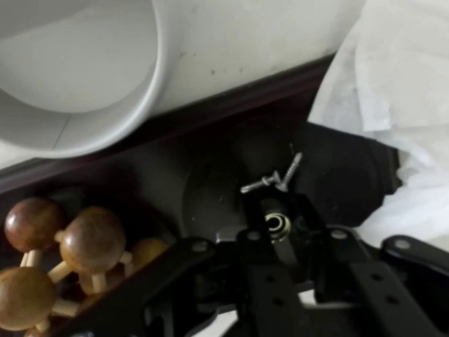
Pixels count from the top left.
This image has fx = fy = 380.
The true width of the wooden ball model seen at (93,240) is 24mm.
Comparing how far the wooden ball model seen at (93,240) and the dark tray seen at (156,184) are from the camera, the farther is the dark tray.
